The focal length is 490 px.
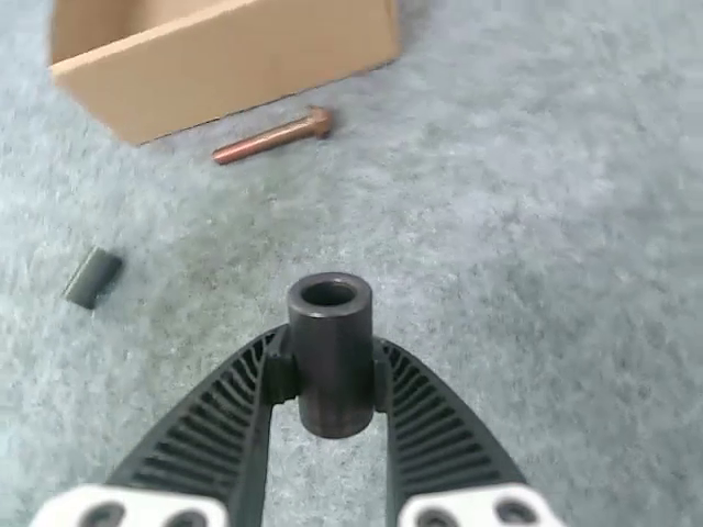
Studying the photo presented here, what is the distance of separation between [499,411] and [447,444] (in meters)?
0.129

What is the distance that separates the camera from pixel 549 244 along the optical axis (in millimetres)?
232

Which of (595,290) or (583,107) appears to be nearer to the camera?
(595,290)

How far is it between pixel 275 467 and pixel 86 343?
13.1 cm

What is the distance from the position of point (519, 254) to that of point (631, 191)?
59 millimetres

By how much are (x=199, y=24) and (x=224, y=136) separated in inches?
2.75

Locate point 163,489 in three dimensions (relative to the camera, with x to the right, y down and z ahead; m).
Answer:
(-0.031, 0.035, 0.078)

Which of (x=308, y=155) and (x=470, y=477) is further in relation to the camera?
(x=308, y=155)

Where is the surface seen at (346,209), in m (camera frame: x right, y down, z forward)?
(-0.008, -0.029, 0.265)

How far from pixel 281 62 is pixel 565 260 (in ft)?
0.609

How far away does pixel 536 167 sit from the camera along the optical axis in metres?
0.247

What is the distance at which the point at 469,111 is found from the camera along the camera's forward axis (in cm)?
26.9

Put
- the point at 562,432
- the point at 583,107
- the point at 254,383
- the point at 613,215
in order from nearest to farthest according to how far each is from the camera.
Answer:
1. the point at 254,383
2. the point at 562,432
3. the point at 613,215
4. the point at 583,107

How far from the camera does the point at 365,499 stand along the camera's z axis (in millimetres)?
209

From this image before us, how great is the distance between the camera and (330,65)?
0.289m

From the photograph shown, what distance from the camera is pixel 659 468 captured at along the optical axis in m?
0.189

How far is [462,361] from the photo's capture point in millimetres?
221

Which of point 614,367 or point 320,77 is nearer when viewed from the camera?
point 614,367

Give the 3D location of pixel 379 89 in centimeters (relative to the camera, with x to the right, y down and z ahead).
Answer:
(1.0, -10.2, 29.1)

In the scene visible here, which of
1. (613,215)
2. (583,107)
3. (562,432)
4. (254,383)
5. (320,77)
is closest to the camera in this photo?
(254,383)

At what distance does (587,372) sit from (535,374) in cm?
2.1

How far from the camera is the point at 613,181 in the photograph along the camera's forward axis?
235 mm

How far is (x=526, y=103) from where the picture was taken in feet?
0.859
